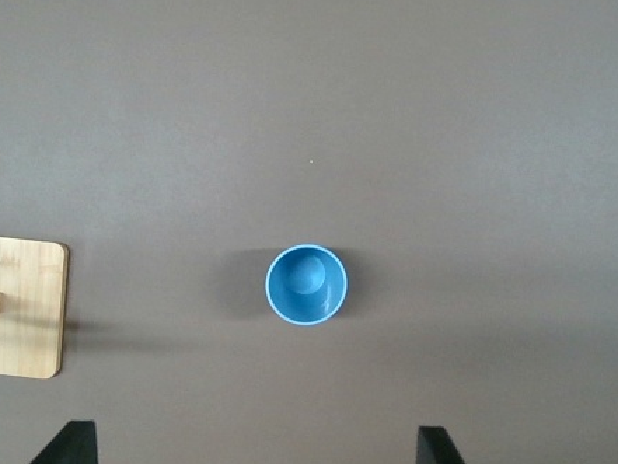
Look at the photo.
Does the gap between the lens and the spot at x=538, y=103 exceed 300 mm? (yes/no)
Yes.
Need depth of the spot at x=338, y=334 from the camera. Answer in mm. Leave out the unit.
634
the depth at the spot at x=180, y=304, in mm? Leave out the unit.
627
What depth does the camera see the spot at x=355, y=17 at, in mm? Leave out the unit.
625
